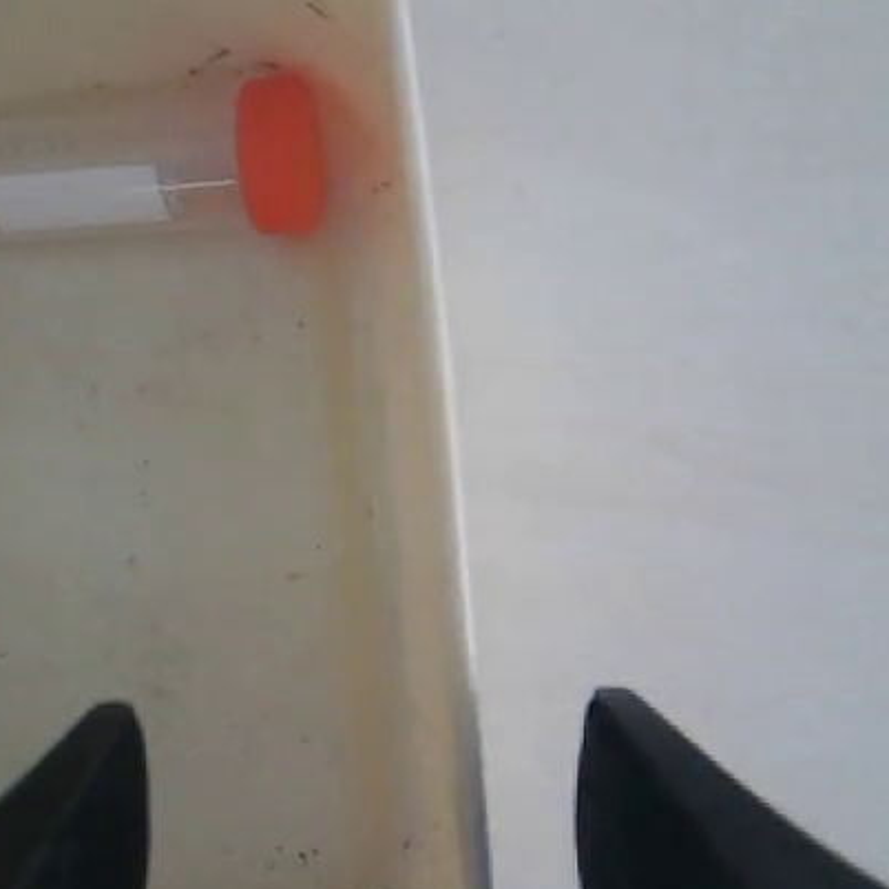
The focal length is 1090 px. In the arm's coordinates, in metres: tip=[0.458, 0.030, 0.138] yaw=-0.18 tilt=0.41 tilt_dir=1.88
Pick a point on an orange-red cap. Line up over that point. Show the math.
Orange-red cap: at (277, 116)
Going straight down, the gripper lands at: (463, 626)
Error right in the picture ≈ -0.042 m
Error up in the picture ≈ 0.115 m
Picture right, in the arm's axes = (cos(yaw), sin(yaw)) = (cos(-0.18), sin(-0.18)) = (0.984, -0.179)
Picture up, in the arm's axes = (-sin(yaw), cos(yaw)) = (0.179, 0.984)
Move = error right × picture right + error up × picture up = -0.042 × (0.984, -0.179) + 0.115 × (0.179, 0.984) = (-0.021, 0.121) m
New position = tip + move = (0.458, 0.030) + (-0.021, 0.121) = (0.437, 0.151) m
Distance to move = √((-0.021)² + 0.121²) = 0.123 m
Lined up already (within 0.02 m)? 0.123 ≥ 0.02, so no
